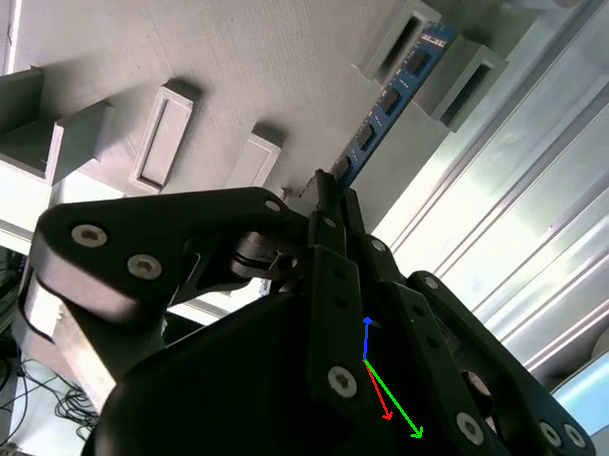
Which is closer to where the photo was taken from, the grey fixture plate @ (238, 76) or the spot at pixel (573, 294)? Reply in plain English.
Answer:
The grey fixture plate @ (238, 76) is closest.
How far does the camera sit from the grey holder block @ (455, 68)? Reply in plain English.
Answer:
Estimated at 164 millimeters.
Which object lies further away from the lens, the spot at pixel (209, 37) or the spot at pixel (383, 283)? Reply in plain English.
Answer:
The spot at pixel (209, 37), by depth.
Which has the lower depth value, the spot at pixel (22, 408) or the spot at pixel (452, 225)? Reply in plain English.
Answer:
The spot at pixel (452, 225) sits closer.
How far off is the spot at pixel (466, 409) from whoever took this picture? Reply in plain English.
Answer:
It's roughly 72 millimeters from the lens.
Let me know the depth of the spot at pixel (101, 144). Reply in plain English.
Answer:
The depth is 202 millimeters.
